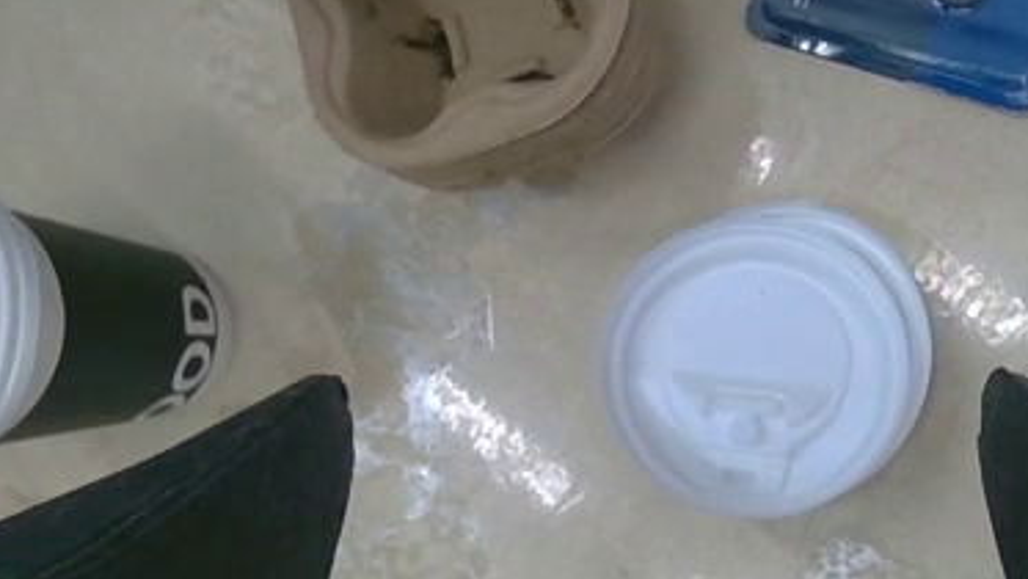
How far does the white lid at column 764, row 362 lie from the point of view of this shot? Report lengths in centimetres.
approximately 33 centimetres

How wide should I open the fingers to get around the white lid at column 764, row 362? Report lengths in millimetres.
approximately 98 millimetres

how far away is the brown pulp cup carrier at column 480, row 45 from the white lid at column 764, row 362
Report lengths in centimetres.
approximately 14 centimetres

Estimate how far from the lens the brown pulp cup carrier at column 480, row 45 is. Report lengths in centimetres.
approximately 36 centimetres

